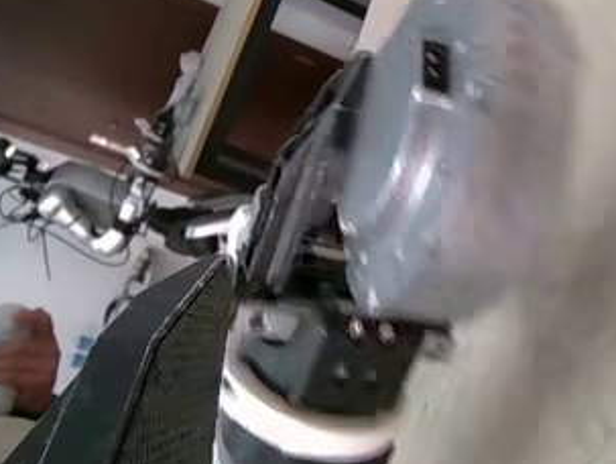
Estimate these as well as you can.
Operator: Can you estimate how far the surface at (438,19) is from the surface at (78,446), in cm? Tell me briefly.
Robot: roughly 10.4 cm
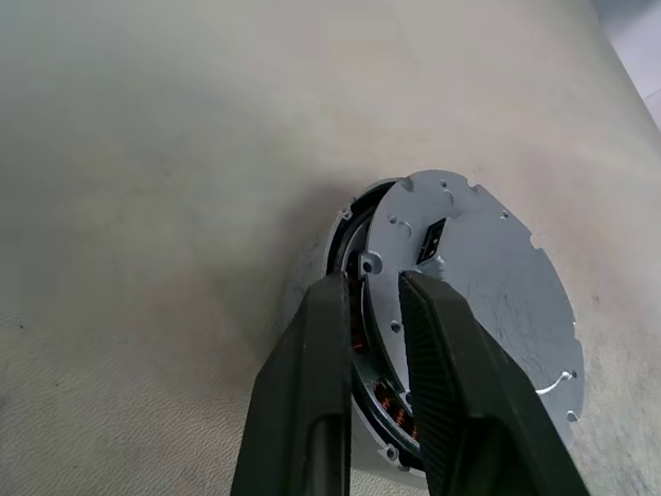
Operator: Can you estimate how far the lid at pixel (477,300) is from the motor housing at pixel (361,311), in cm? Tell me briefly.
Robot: roughly 3.3 cm
